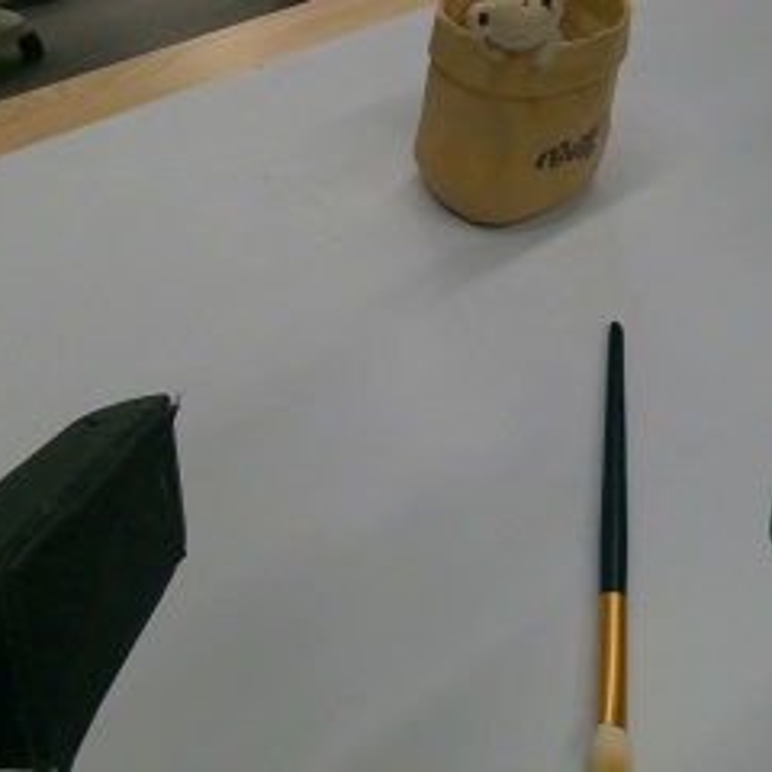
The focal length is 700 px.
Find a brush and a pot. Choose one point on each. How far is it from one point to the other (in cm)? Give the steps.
Brush: at (609, 532), depth ~ 21.1 cm
Pot: at (519, 101), depth ~ 26.0 cm
Offset in the image plane ~ 15.2 cm
Depth offset = 26.0 - 21.1 = 4.9 cm
Straight-line distance = sqrt(offset in the image plane**2 + depth offset**2) = sqrt(15.2**2 + 4.9**2) = 16.0 cm
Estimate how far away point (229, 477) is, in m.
0.231
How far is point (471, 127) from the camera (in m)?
0.276
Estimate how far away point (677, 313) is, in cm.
27.3
